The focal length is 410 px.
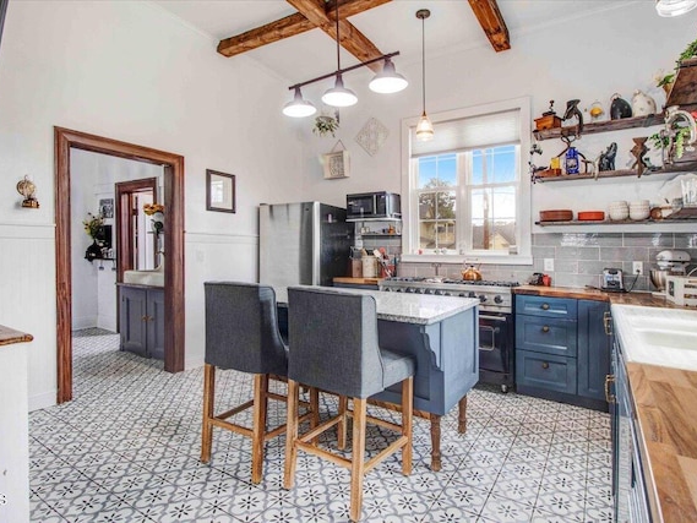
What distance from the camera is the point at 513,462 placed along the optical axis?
90.4 inches

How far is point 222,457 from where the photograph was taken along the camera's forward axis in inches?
93.8

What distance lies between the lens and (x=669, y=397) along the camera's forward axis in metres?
0.92

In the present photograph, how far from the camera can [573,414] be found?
296cm

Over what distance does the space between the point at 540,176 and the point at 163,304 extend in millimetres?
3821

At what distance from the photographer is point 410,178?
464 centimetres

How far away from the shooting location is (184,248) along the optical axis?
401 cm

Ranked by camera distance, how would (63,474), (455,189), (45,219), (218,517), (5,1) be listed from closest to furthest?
(5,1) → (218,517) → (63,474) → (45,219) → (455,189)

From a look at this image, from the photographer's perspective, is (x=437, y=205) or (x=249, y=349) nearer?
(x=249, y=349)

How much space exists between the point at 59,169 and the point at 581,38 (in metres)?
4.48

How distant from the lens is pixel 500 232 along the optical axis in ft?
13.6

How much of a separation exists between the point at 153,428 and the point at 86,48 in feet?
9.68

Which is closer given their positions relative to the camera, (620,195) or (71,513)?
(71,513)

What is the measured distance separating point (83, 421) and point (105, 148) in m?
2.11

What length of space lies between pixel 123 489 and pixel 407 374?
153cm

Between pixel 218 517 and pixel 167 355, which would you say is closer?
pixel 218 517

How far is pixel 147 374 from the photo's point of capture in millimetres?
3944

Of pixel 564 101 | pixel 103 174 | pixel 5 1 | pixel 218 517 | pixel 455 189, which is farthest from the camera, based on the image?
pixel 103 174

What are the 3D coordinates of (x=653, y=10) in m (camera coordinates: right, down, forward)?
(2.54, -2.09, 3.36)

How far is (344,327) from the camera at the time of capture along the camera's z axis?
181 centimetres

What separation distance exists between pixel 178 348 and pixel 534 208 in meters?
3.66

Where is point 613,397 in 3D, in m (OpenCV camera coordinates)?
(1.34, 0.69, 2.05)

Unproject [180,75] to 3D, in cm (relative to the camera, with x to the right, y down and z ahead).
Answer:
(-160, -178, 397)
